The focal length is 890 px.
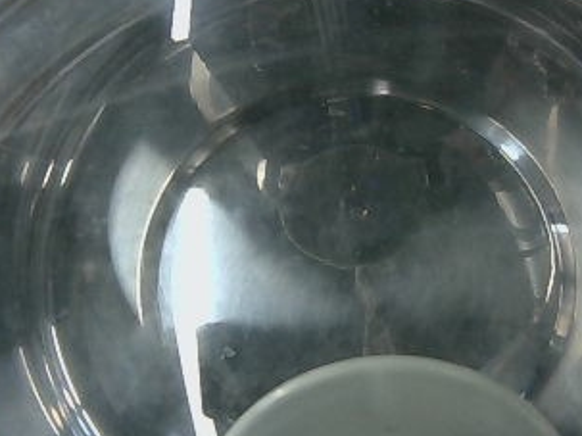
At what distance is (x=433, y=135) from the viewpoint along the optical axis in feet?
0.83

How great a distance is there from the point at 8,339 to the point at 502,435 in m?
0.14

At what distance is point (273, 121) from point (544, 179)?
80mm

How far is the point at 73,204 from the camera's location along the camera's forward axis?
24.2 cm

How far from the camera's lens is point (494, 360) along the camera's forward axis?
0.28m

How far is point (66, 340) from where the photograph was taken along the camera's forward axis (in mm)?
259

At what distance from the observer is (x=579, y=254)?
0.26 m

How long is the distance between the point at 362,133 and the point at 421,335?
0.07 metres

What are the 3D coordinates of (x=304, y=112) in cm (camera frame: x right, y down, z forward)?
(0.4, -3.0, 25.4)

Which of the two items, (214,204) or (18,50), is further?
(214,204)

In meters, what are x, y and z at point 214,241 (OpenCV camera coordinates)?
(-0.023, 0.007, 0.269)

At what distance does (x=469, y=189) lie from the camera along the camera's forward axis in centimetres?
26.1

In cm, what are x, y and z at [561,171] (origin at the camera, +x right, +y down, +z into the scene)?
(7.8, -1.3, 25.2)

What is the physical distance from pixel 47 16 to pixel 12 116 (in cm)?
2.5

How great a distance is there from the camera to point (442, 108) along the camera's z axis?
0.25 metres

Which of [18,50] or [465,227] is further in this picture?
[465,227]

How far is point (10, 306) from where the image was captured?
23.1cm

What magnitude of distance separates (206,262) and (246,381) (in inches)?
1.68

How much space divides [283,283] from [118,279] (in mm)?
50

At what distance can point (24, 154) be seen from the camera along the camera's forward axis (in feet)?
0.66
